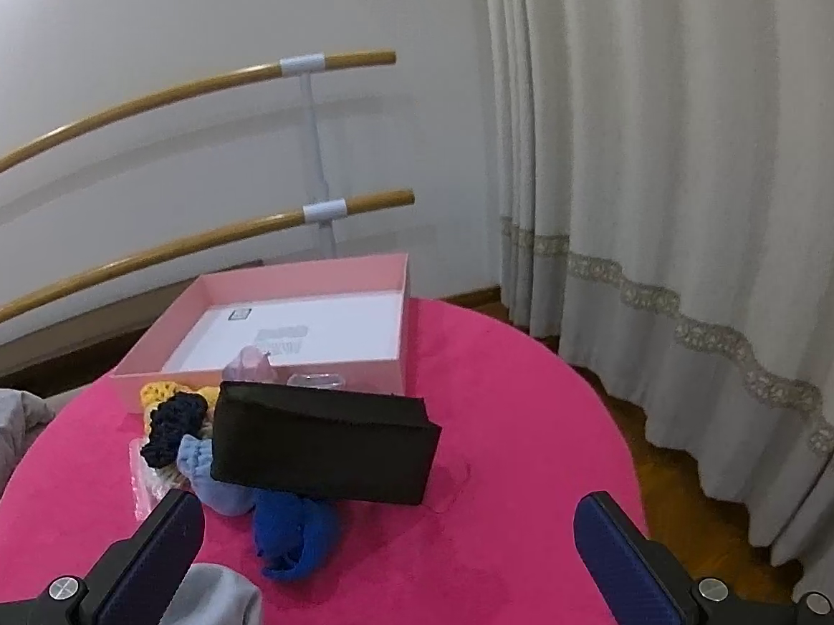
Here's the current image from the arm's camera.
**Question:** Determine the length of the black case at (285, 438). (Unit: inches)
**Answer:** Best guess, 5.2 in.

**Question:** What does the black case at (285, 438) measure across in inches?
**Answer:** 2.6 in

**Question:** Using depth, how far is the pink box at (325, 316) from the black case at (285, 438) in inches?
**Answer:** Roughly 11.4 in.

